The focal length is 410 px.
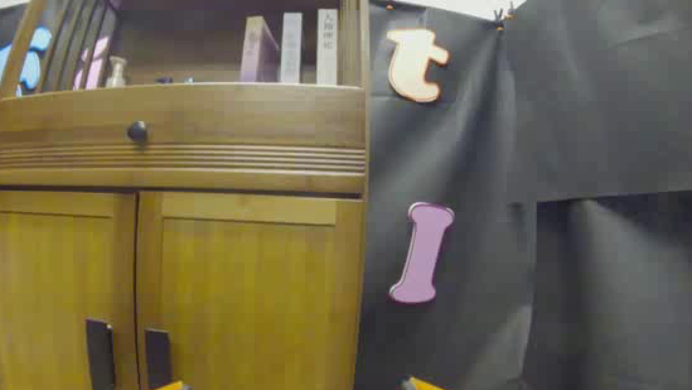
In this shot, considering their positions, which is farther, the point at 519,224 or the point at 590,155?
the point at 519,224

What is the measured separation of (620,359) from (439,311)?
1.787ft

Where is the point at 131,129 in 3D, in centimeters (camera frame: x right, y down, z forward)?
(-26.3, -9.9, 44.5)

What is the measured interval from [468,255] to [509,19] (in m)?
0.93

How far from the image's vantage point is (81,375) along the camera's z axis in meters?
0.42

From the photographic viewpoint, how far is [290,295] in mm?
469

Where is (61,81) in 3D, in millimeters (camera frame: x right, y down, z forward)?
(-551, -276, 625)

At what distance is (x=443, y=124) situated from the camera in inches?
45.42

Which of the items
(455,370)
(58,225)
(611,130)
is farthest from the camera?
(455,370)

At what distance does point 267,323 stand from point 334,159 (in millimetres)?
244

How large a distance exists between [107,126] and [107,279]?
0.754 ft

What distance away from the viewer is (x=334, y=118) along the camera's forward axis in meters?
0.51

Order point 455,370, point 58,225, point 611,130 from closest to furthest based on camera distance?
point 58,225 → point 611,130 → point 455,370

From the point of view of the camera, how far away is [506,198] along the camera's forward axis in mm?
1146

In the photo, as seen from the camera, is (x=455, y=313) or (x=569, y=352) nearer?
(x=569, y=352)

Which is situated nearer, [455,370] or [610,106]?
[610,106]

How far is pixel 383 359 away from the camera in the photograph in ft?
3.35

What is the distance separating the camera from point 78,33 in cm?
66.7

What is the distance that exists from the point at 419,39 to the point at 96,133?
3.419 feet

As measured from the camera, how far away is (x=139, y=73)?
850mm

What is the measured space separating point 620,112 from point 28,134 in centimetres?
110.2

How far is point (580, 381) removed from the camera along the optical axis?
2.366ft

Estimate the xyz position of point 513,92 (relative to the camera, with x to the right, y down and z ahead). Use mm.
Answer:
(552, -385, 1202)
